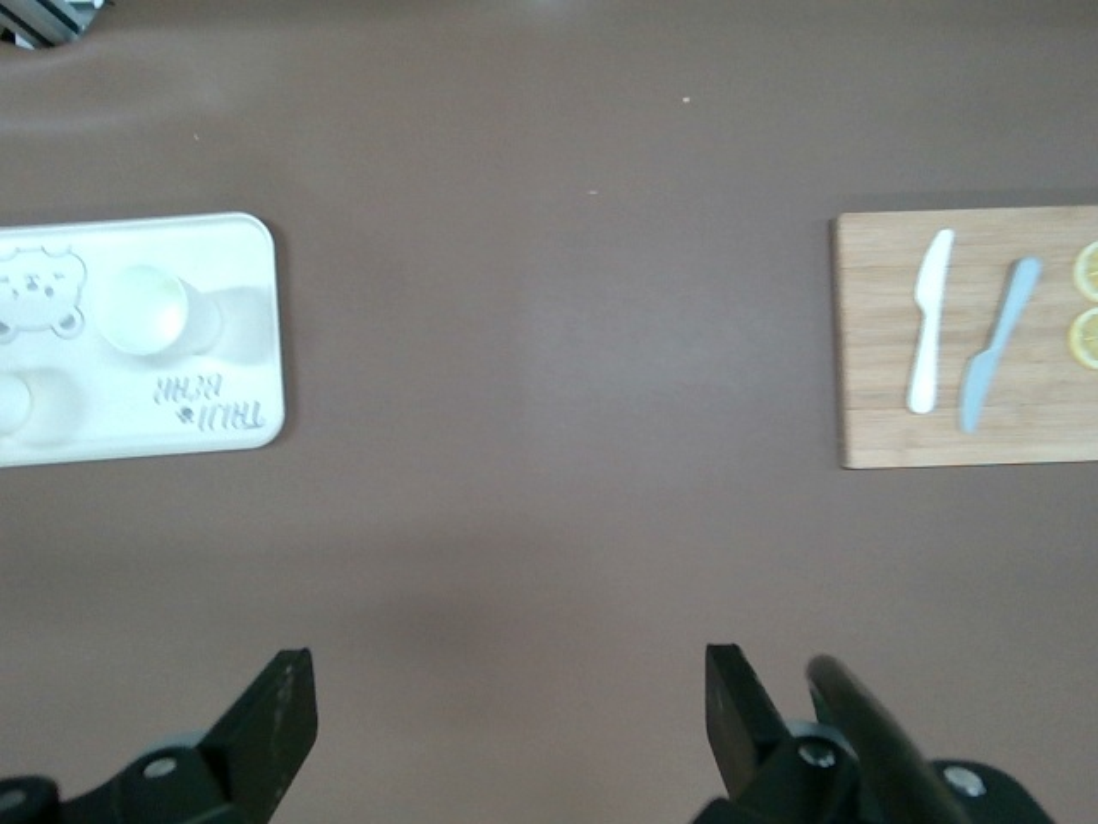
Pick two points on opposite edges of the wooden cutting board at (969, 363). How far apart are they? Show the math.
Actual size: about 23.8 cm
Edge pixels: (965, 209), (972, 463)
Size in the image = sqrt((972 - 965)^2 + (463 - 209)^2) = 254 px
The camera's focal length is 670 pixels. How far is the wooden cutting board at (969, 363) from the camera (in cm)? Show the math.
Distance = focal length * actual size / size in the image = 670 * 23.8 / 254 = 62.8 cm
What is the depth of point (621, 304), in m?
0.63
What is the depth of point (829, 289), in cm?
62.8
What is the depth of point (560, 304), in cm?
62.8
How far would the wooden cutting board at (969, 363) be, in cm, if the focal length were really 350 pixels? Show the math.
Distance = focal length * actual size / size in the image = 350 * 23.8 / 254 = 32.8 cm
